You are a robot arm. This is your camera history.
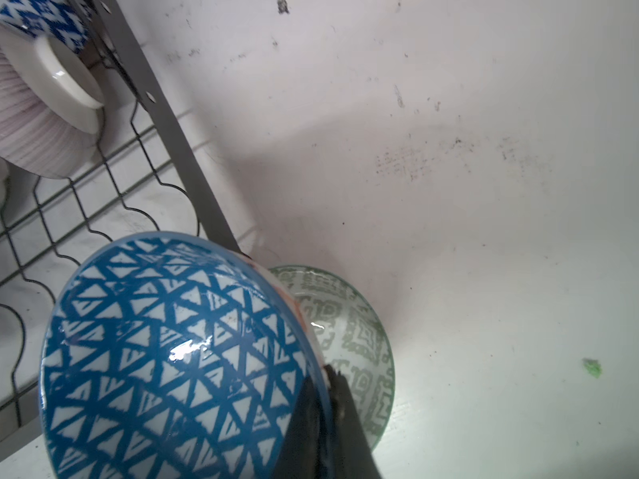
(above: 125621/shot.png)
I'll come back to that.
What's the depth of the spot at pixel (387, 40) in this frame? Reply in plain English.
The camera sees the spot at pixel (387, 40) at a depth of 242 mm.

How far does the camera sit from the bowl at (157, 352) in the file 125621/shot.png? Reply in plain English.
Looking through the camera, the bowl at (157, 352) in the file 125621/shot.png is about 127 mm away.

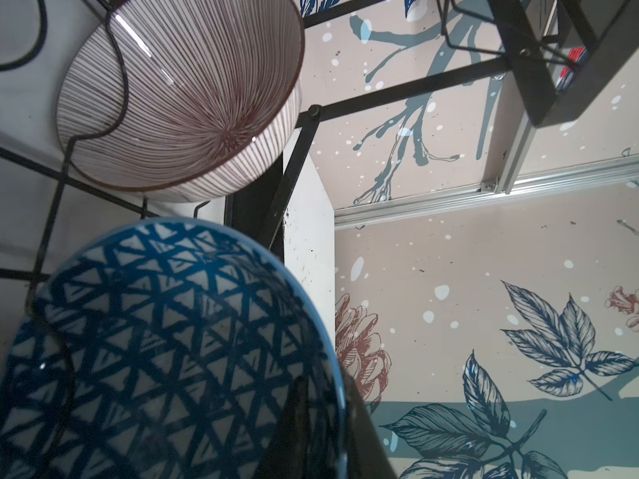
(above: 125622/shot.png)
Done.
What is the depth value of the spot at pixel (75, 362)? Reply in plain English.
From where the picture was taken, the spot at pixel (75, 362) is about 109 mm away.

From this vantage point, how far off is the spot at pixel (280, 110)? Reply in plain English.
Looking through the camera, the spot at pixel (280, 110) is about 101 mm away.

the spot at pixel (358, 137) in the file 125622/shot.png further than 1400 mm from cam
no

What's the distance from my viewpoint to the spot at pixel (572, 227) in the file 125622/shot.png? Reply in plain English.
The distance from the camera to the spot at pixel (572, 227) in the file 125622/shot.png is 569 mm.

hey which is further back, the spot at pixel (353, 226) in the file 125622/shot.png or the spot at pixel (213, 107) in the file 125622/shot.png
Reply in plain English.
Depth comparison of the spot at pixel (353, 226) in the file 125622/shot.png and the spot at pixel (213, 107) in the file 125622/shot.png: the farther is the spot at pixel (353, 226) in the file 125622/shot.png.

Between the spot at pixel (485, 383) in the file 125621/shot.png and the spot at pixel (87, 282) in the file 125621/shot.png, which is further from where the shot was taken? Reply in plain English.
Comparing the spot at pixel (87, 282) in the file 125621/shot.png with the spot at pixel (485, 383) in the file 125621/shot.png, the object at greater depth is the spot at pixel (485, 383) in the file 125621/shot.png.

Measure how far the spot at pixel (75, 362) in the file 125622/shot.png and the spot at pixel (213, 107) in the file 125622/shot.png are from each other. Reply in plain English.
The real-world distance between the spot at pixel (75, 362) in the file 125622/shot.png and the spot at pixel (213, 107) in the file 125622/shot.png is approximately 137 mm.

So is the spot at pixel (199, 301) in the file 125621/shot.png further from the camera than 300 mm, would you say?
no

